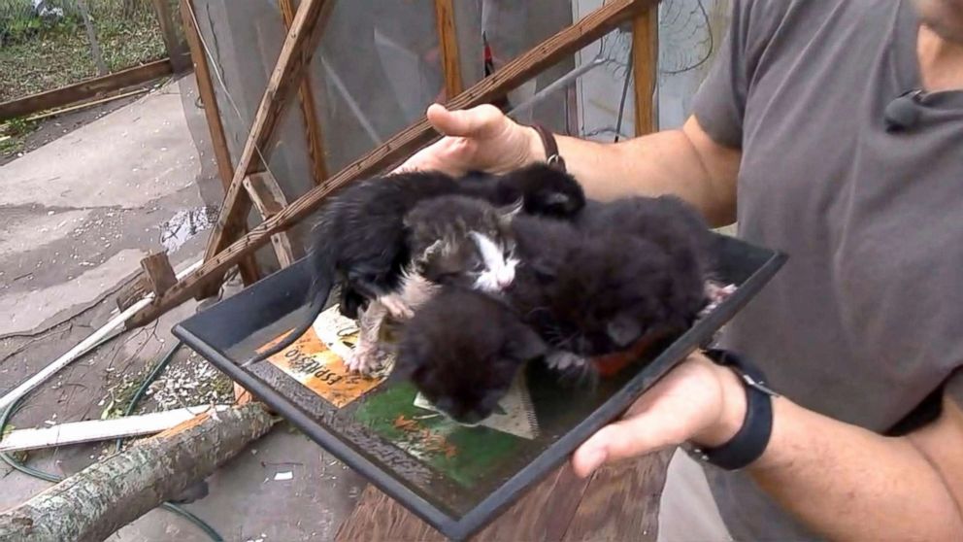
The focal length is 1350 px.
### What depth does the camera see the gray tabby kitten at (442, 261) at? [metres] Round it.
0.84 metres.

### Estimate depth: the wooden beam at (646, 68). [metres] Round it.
1.73 metres.

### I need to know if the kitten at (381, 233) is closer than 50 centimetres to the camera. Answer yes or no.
No.

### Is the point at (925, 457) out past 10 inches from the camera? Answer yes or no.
Yes.

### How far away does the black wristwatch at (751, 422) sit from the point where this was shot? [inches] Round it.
32 inches.

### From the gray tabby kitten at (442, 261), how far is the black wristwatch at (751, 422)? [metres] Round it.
0.21 metres.

